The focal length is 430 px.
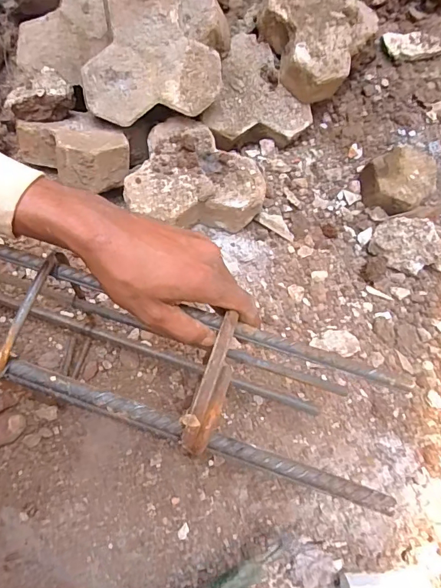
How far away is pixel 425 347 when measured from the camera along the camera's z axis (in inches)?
24.97

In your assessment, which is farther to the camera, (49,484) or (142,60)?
(142,60)

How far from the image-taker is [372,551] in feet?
1.843

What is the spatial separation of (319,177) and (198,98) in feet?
0.830

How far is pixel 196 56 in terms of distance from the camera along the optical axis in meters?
0.569

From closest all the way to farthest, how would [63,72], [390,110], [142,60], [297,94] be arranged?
[142,60] < [63,72] < [297,94] < [390,110]

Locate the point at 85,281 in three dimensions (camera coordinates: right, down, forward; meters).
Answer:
(-0.108, -0.011, 0.335)

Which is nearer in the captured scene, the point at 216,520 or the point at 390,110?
the point at 216,520

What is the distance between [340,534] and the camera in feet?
1.814

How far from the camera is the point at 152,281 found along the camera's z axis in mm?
297

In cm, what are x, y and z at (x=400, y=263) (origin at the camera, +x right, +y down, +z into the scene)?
(27.2, -4.8, 66.6)

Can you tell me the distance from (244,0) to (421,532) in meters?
0.874

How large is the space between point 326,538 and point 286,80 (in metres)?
0.655

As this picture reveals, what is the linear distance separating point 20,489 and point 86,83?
1.654 feet

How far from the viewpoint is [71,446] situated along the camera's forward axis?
1.640 feet

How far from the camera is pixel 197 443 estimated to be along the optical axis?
295mm

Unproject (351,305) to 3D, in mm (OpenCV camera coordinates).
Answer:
(188, 15, 633)

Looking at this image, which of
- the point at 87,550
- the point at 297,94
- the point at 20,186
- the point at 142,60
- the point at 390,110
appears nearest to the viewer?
the point at 20,186

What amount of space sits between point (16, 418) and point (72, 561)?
0.547ft

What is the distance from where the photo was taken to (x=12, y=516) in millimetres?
475

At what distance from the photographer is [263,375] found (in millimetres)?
575

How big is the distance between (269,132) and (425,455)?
51.8 centimetres

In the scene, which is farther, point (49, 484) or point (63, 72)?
point (63, 72)
